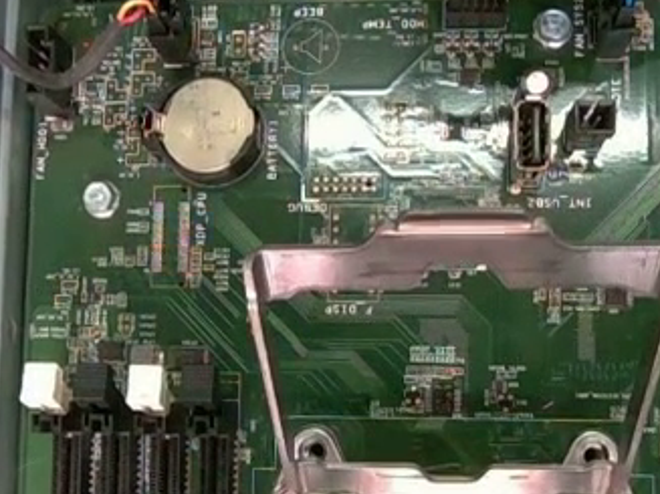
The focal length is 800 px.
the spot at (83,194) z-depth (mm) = 176
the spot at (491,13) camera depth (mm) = 171
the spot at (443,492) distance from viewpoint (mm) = 146
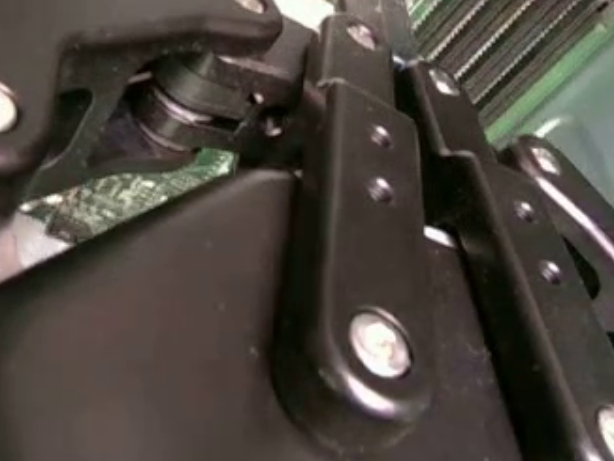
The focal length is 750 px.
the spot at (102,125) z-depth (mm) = 103
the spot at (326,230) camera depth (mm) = 79
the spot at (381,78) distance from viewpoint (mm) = 118
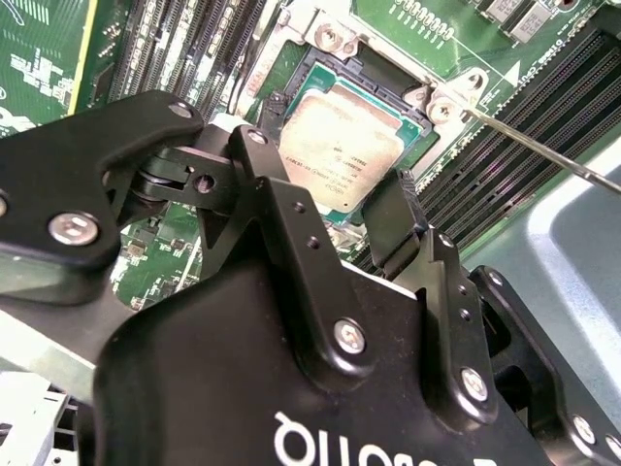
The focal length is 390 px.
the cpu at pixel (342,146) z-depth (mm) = 136
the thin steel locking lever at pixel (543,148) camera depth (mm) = 105
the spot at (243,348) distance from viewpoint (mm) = 63
